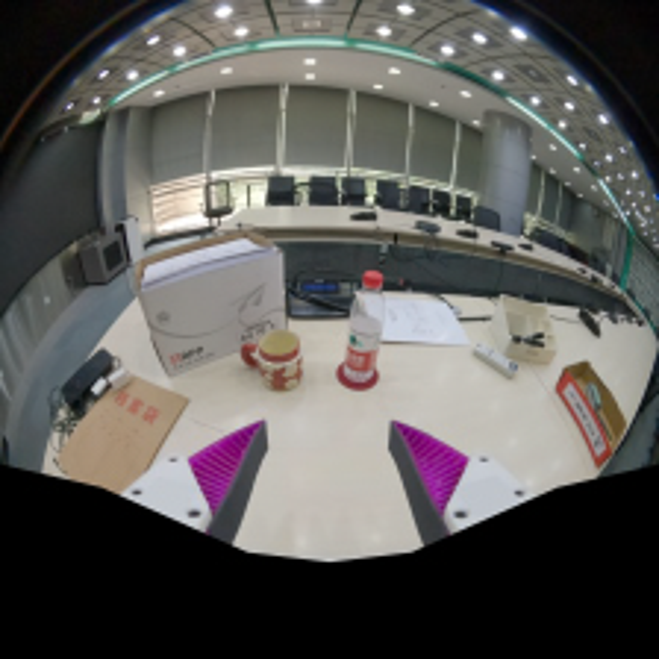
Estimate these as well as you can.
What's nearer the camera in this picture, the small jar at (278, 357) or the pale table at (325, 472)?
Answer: The pale table
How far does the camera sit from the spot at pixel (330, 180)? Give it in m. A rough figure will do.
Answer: About 4.25 m
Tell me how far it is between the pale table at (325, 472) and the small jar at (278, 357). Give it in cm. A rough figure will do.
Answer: About 21 cm
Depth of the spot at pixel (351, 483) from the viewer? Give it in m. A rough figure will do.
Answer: About 0.34 m
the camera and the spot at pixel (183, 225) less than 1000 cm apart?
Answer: Yep
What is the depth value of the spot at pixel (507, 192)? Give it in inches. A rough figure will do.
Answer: About 120 in
